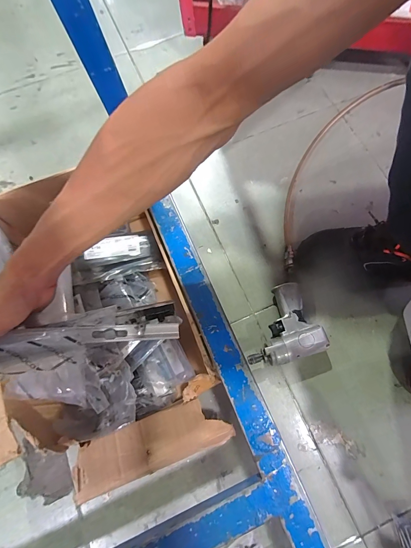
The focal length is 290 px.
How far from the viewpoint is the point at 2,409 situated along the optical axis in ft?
1.245

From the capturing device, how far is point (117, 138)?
279 mm

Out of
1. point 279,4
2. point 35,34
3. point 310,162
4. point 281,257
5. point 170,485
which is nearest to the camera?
point 279,4

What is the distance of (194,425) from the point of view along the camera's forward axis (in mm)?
384

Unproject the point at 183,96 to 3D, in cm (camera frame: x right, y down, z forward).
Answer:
(-1.4, -13.8, 25.7)

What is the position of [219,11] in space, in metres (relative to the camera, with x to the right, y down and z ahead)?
(0.042, -0.562, 0.719)

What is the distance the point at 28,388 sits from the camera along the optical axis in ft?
1.253

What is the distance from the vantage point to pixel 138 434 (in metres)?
0.399

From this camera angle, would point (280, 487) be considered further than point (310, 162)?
No

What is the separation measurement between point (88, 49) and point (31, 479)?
2.084ft

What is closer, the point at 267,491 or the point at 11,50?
the point at 267,491

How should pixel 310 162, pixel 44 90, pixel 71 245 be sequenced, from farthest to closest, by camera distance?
pixel 44 90, pixel 310 162, pixel 71 245

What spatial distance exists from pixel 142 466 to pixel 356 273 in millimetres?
487

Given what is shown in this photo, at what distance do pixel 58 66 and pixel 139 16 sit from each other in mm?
269

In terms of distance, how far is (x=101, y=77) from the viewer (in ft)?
1.446

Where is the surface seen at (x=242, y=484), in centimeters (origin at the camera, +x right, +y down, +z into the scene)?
(4.4, 24.9, 30.7)

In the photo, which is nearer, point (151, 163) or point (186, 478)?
point (151, 163)

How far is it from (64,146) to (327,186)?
0.632 meters

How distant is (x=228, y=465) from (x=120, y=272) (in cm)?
38.4

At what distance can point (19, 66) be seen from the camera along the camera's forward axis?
0.896 m

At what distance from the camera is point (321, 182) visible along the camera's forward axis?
0.643 meters

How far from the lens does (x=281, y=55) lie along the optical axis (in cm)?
21.2

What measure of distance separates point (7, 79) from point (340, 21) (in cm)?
95.7
